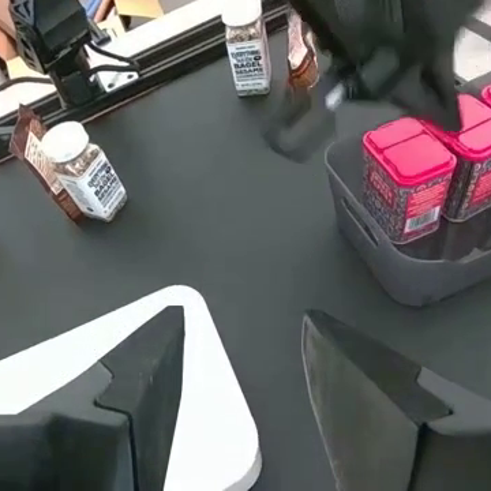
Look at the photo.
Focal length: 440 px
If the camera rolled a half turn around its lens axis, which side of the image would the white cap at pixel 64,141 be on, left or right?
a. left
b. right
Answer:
b
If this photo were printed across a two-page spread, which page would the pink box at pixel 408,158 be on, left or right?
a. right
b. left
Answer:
a
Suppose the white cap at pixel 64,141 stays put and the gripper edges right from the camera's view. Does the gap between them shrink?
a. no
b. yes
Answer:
a
